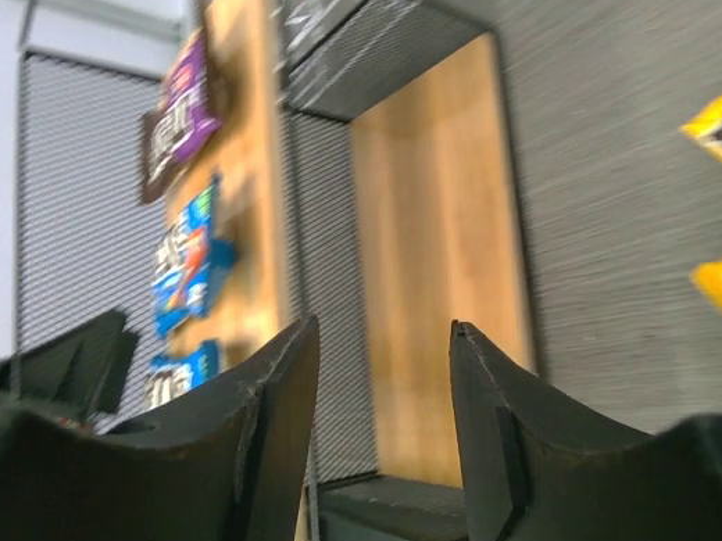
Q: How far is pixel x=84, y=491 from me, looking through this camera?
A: 1.8 inches
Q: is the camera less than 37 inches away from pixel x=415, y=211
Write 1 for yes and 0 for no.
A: 1
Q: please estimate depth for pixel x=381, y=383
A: 16.2 inches
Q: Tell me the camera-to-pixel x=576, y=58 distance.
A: 11.8 inches
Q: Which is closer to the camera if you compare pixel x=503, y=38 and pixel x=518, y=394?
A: pixel x=518, y=394
